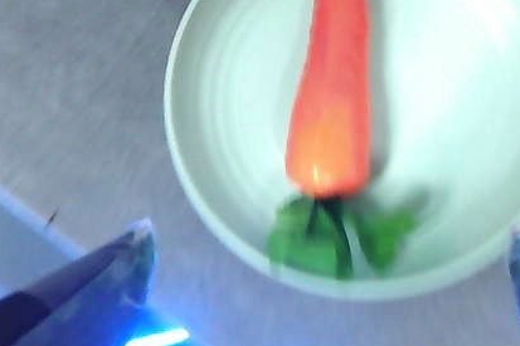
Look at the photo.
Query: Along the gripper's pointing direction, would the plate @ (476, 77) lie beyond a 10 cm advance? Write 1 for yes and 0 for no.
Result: 1
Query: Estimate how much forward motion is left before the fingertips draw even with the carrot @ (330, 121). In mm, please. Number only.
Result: 125
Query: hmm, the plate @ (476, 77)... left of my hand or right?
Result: right
